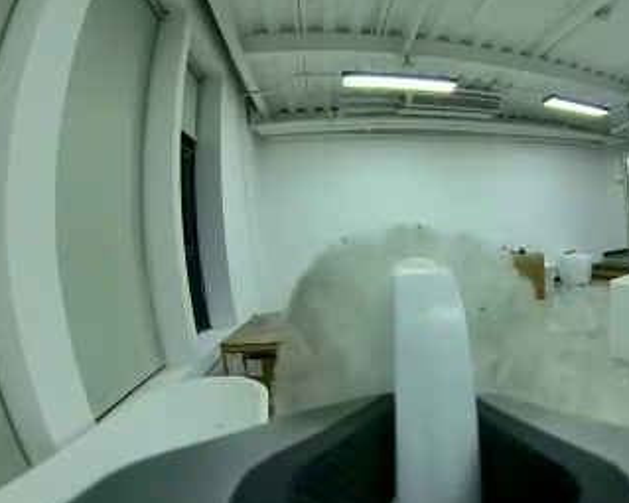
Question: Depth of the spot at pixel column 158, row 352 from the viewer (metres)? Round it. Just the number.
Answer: 1.61

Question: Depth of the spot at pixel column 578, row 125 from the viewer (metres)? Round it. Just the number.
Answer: 3.27

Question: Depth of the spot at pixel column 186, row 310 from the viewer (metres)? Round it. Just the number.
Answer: 1.66

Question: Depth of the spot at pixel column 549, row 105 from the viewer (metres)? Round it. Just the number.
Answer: 2.38

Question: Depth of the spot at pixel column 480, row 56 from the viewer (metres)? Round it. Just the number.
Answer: 2.14

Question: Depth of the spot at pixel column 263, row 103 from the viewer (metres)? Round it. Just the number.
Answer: 3.19

